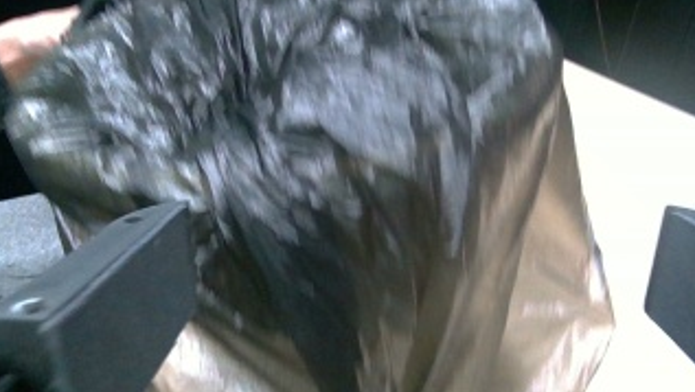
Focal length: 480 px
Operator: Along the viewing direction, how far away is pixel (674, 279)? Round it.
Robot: 8 centimeters.
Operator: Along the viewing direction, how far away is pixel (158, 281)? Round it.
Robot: 8 centimeters.
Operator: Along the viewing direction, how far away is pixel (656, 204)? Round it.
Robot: 38 centimeters.
